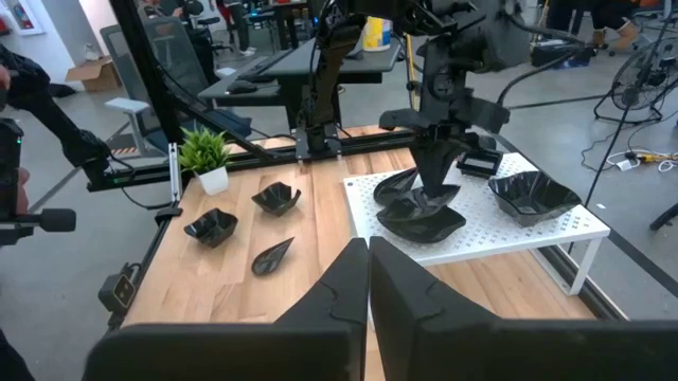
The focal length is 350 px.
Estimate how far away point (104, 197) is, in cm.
247.9
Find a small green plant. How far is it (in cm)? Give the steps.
Pixel: (203, 157)
Edge pixels: (181, 151), (228, 151)
Size in pixels = 228 - 181 = 47 px
True size ~ 10.3 cm
Distance = focal length * true size / size in pixels = 350 * 10.3 / 47 = 76.7 cm
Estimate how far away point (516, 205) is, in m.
0.44
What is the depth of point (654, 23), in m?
3.66
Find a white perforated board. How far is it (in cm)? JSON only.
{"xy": [491, 236], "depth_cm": 44.6}
